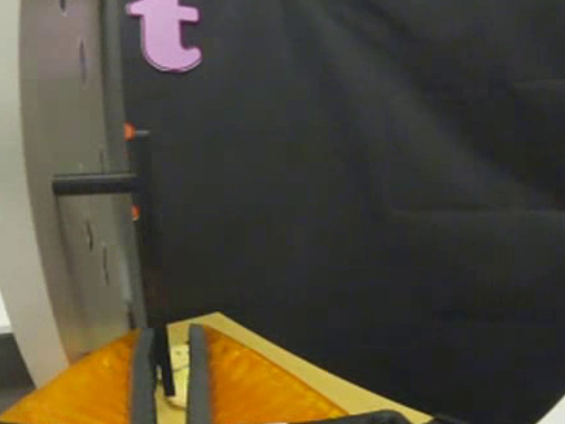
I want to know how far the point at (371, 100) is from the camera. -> 1.173 metres
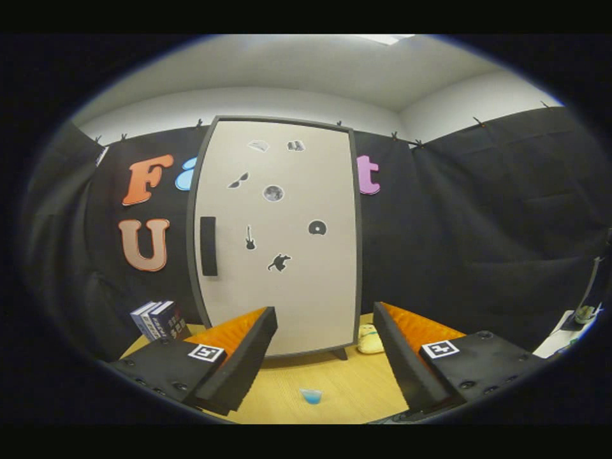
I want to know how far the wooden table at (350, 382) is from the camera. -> 0.416 metres
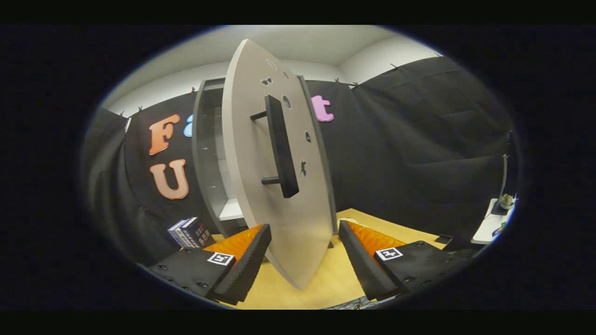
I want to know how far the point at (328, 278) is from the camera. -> 0.378 metres
